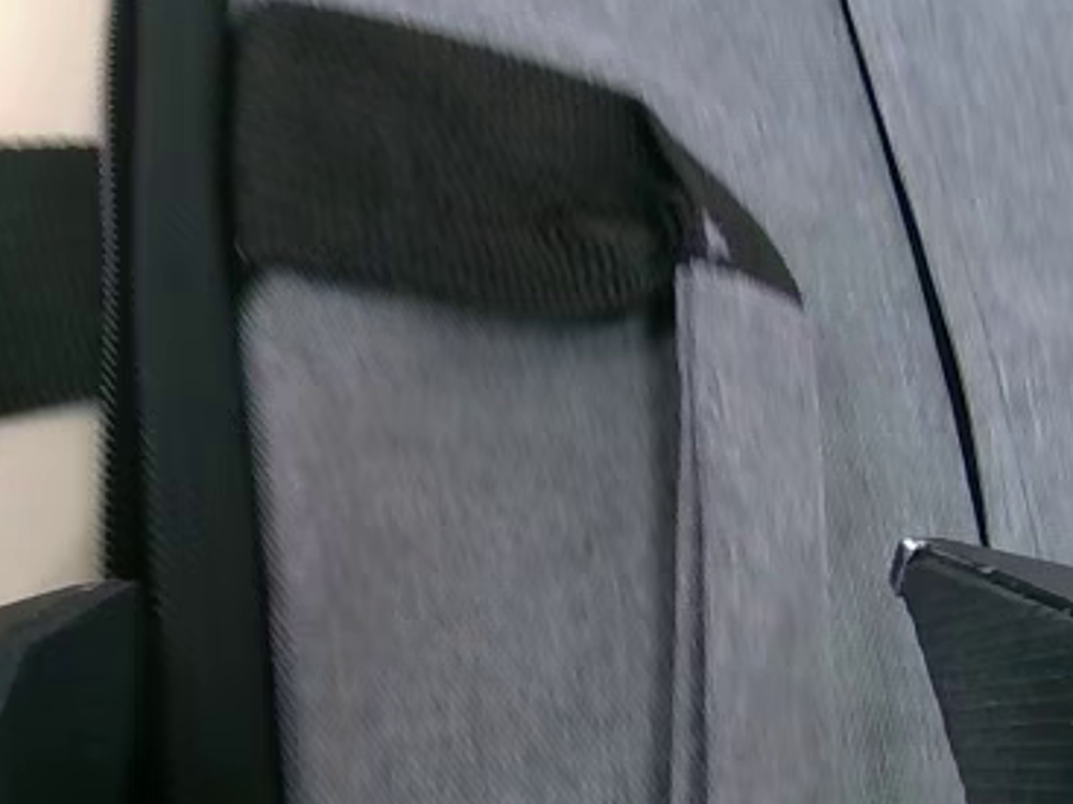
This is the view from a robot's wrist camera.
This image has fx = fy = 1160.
Need to know how long the black handle strap at (451, 176) is before moving on. Answer in centimetres.
6.3 centimetres

